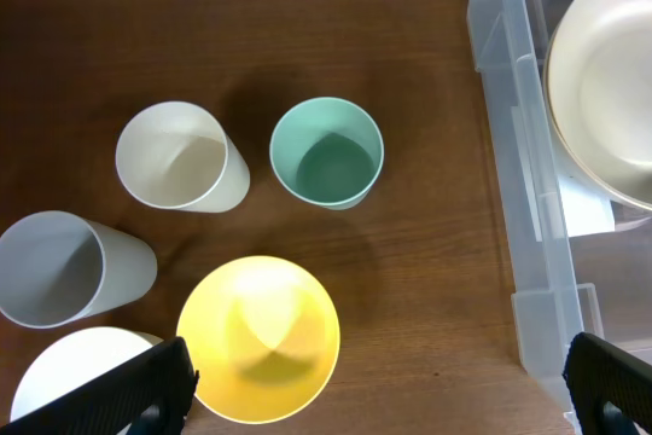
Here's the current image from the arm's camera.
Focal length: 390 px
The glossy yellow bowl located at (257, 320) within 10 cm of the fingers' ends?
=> No.
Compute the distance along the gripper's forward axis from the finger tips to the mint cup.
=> Around 26.1 cm.
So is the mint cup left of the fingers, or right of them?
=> Left.
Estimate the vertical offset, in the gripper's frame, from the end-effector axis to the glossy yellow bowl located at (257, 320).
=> Down: 15.1 cm.
